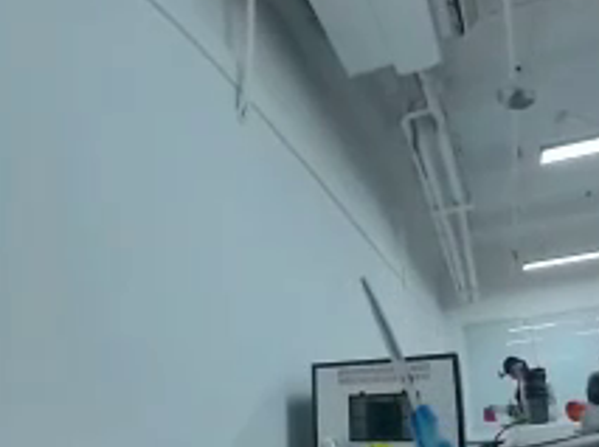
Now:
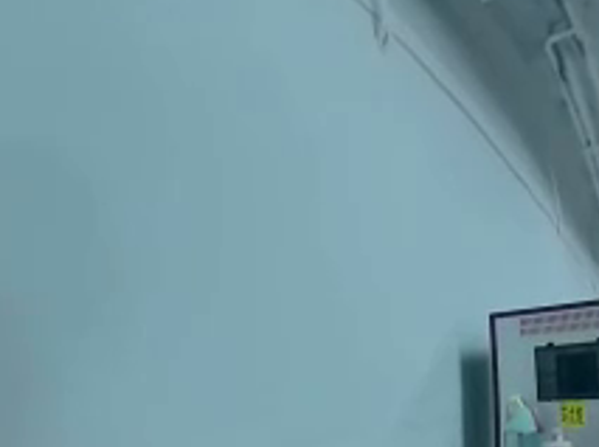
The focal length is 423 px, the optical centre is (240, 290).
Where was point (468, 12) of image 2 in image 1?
[336, 84]
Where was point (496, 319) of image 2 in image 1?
[317, 368]
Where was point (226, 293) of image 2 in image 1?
[56, 346]
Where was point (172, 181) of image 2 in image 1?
[15, 244]
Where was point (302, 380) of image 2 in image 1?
[124, 423]
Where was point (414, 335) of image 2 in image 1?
[239, 383]
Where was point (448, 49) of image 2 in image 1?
[310, 118]
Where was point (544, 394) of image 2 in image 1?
[355, 436]
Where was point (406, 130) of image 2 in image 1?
[251, 196]
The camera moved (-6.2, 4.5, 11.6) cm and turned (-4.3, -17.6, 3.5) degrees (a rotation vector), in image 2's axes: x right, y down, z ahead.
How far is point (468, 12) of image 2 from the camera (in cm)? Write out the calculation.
In image 1: (336, 84)
Lens distortion: too large to triangulate
Estimated depth ≈ 230.8 cm
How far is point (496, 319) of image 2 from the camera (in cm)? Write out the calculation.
In image 1: (317, 368)
Lens distortion: too large to triangulate
Estimated depth ≈ 99.8 cm
